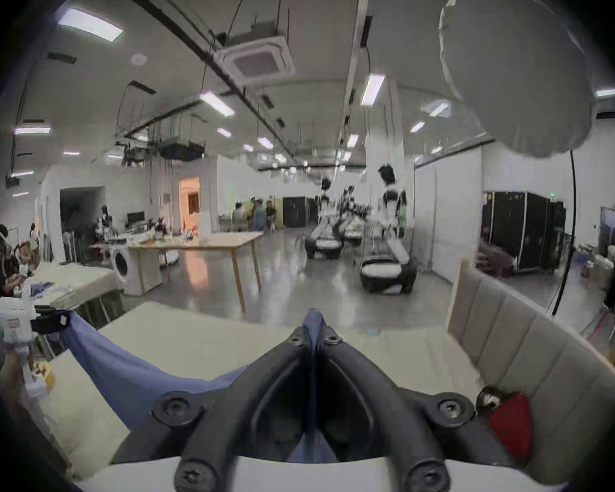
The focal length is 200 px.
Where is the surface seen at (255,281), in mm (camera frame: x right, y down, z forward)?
(-817, 547, 2959)

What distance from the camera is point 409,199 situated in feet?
10.763

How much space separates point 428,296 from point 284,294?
185.5 cm

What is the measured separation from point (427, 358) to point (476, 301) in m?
0.323

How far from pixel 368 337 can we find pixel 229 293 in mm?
2174

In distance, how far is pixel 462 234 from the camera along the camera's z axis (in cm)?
191.0

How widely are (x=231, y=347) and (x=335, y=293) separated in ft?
5.947

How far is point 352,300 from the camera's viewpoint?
2.221 meters

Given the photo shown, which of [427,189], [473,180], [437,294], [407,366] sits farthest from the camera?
[427,189]

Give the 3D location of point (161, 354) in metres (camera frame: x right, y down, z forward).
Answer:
(-0.707, 0.520, 0.674)

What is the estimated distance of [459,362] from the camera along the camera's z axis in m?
0.564

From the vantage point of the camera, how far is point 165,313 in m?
1.043

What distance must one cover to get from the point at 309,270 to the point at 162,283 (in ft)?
8.603

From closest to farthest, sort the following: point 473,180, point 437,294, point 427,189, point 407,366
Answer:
point 407,366 → point 473,180 → point 437,294 → point 427,189

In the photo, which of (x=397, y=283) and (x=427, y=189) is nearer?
(x=397, y=283)

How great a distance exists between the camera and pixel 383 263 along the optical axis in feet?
7.803

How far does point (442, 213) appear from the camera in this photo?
7.536 ft

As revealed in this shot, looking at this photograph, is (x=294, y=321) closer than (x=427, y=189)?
Yes

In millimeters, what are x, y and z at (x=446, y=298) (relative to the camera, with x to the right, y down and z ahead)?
(1741, 664, 1986)

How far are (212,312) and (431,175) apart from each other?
353.9cm

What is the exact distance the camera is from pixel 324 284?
2.768 metres

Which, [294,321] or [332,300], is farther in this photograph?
[332,300]

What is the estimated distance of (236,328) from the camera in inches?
38.54
